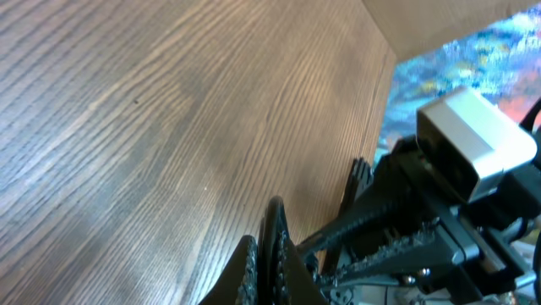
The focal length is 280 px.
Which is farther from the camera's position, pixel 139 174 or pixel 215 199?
pixel 215 199

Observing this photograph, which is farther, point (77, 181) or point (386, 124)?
point (386, 124)

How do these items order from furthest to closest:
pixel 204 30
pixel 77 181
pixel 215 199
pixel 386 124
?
pixel 386 124 → pixel 204 30 → pixel 215 199 → pixel 77 181

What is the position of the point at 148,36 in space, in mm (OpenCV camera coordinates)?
(-139, -131, 308)

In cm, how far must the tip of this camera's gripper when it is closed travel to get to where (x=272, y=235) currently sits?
1.1

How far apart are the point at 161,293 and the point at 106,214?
0.09 metres

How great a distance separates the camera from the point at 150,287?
26.2 cm

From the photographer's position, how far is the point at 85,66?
26.1 centimetres

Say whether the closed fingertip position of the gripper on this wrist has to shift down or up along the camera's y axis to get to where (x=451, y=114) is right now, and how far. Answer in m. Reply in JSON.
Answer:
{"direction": "up", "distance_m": 0.051}

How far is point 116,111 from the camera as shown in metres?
0.27

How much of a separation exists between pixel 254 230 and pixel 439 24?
2.229 feet

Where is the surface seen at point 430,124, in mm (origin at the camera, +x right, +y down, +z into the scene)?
(76, -13, 131)

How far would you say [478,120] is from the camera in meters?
0.12

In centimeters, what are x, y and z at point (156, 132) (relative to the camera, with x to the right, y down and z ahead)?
(-12.3, -2.2, 29.4)

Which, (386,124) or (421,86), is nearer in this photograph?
(421,86)

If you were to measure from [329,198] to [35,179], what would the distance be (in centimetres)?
37.7

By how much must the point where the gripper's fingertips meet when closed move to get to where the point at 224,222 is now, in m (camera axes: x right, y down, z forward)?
(-0.055, 0.049, 0.231)

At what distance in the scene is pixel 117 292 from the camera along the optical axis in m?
0.24

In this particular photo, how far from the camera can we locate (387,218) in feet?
0.60

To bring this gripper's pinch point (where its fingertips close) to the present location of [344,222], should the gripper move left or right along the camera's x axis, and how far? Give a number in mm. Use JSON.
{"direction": "right", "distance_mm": 46}

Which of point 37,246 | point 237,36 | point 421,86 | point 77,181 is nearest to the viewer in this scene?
point 37,246

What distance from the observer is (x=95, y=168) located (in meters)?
0.25

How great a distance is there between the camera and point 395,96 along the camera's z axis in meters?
0.91

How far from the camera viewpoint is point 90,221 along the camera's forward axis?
0.24 metres

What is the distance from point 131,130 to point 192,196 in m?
0.09

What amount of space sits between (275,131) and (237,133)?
0.227 feet

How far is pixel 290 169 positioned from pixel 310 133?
0.08 meters
